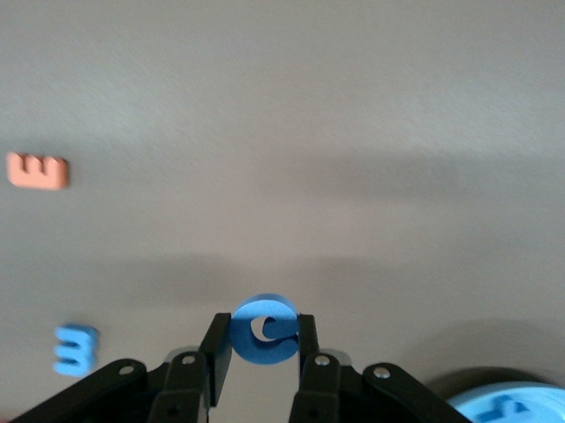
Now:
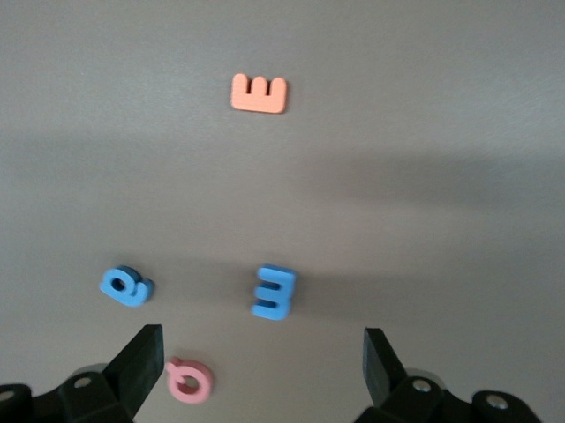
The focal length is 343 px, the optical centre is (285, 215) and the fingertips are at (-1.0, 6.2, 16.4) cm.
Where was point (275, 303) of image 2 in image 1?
[75, 361]
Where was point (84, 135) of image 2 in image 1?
out of view
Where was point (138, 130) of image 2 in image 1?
out of view
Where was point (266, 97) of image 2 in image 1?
[42, 175]
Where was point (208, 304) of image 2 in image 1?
[10, 366]
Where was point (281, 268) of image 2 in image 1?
[76, 327]
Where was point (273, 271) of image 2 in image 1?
[69, 331]
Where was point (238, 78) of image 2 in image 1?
[12, 158]
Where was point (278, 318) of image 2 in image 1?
[80, 374]
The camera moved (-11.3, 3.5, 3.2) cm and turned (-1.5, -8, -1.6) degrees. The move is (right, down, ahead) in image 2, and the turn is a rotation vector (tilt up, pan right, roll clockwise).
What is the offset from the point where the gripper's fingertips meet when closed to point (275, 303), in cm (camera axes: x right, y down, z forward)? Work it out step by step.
In image 1: (75, 361)
Lens distortion: small
With the camera's turn undone = (75, 361) rotated by (1.5, 8, 1.6) degrees = (134, 336)
Parallax in x = 134 - 275 = -141 px
Pixels from centre = 134 - 285 = -151 px
Depth = (focal length × move right - pixels from centre × move ahead) / parallax = (343 × (-11.3) - (-151) × 3.2) / (-141) = (-3875.9 - (-483.2)) / (-141) = -3392.7 / (-141) = 24.1 cm
Right of the camera = (x - centre x) × depth / focal length = (275 - 285) × 24.1 / 343 = -0.7 cm
Down from the camera = (y - centre y) × depth / focal length = (303 - 215) × 24.1 / 343 = 6.2 cm
Offset = (right, down, depth) - fingertips = (-0.7, 6.2, 24.1) - (-1.0, 6.2, 16.4) = (0.3, 0.0, 7.7) cm
Is that point where the fingertips would close? no
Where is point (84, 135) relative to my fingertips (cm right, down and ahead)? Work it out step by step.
In image 1: out of view, so can't triangulate
Estimated depth ≈ 22.8 cm
Right of the camera ≈ -13.5 cm
Down from the camera ≈ -5.4 cm
Offset = (right, down, depth) - fingertips = (-13.5, -5.4, 22.8) - (-1.0, 6.2, 16.4) = (-12.5, -11.6, 6.4) cm
Is that point where the fingertips would close? no
